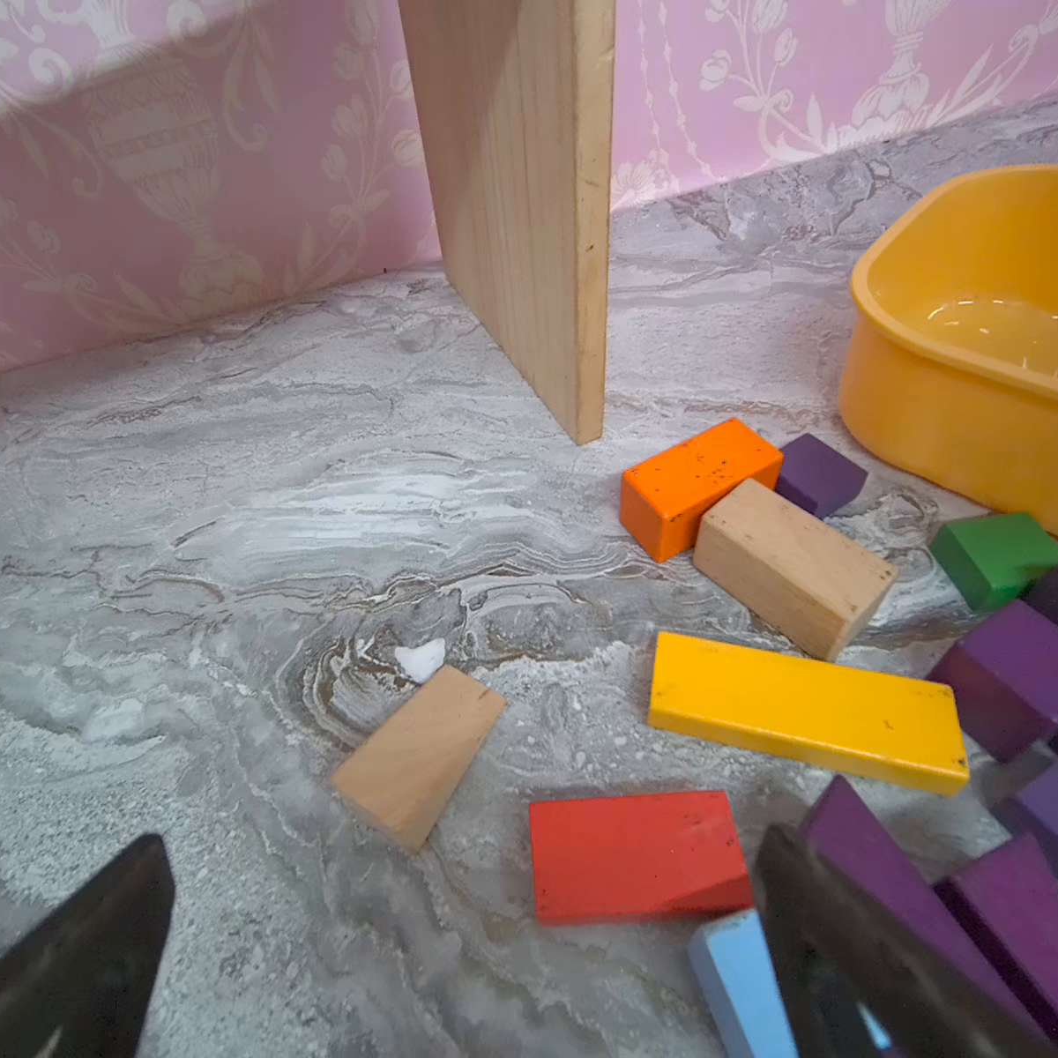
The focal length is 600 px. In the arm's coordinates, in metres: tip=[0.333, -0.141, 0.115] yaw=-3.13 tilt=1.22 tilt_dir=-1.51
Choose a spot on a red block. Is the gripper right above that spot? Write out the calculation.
Red block: pixel (627, 857)
Going straight down, the gripper lands at: (509, 969)
Offset right in the image: about 0.036 m
Offset up in the image: about 0.023 m
Image right, in the arm's axes = (cos(yaw), sin(yaw)) = (cos(-3.13), sin(-3.13)) = (-1.000, -0.012)
Image up, in the arm's axes = (-sin(yaw), cos(yaw)) = (0.012, -1.000)
Move = offset right * image right + offset up * image up = 0.036 * (-1.000, -0.012) + 0.023 * (0.012, -1.000) = (-0.036, -0.023) m
Goal = tip + move = (0.333, -0.141) + (-0.036, -0.023) = (0.297, -0.164) m
Distance to move = sqrt((-0.036)^2 + (-0.023)^2) = 0.043 m
Lined up (within 0.02 m)? 0.043 >= 0.02, so no
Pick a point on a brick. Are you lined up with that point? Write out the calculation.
Brick: pixel (1027, 677)
Going straight down, the gripper lands at: (509, 969)
Offset right in the image: about 0.158 m
Offset up in the image: about 0.059 m
Image right, in the arm's axes = (cos(yaw), sin(yaw)) = (cos(-3.13), sin(-3.13)) = (-1.000, -0.012)
Image up, in the arm's axes = (-sin(yaw), cos(yaw)) = (0.012, -1.000)
Move = offset right * image right + offset up * image up = 0.158 * (-1.000, -0.012) + 0.059 * (0.012, -1.000) = (-0.157, -0.061) m
Goal = tip + move = (0.333, -0.141) + (-0.157, -0.061) = (0.176, -0.202) m
Distance to move = sqrt((-0.157)^2 + (-0.061)^2) = 0.168 m
Lined up (within 0.02 m)? 0.168 >= 0.02, so no
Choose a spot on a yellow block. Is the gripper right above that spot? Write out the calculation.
Yellow block: pixel (874, 725)
Going straight down, the gripper lands at: (509, 969)
Offset right in the image: about 0.118 m
Offset up in the image: about 0.055 m
Image right, in the arm's axes = (cos(yaw), sin(yaw)) = (cos(-3.13), sin(-3.13)) = (-1.000, -0.012)
Image up, in the arm's axes = (-sin(yaw), cos(yaw)) = (0.012, -1.000)
Move = offset right * image right + offset up * image up = 0.118 * (-1.000, -0.012) + 0.055 * (0.012, -1.000) = (-0.117, -0.056) m
Goal = tip + move = (0.333, -0.141) + (-0.117, -0.056) = (0.216, -0.197) m
Distance to move = sqrt((-0.117)^2 + (-0.056)^2) = 0.130 m
Lined up (within 0.02 m)? 0.130 >= 0.02, so no
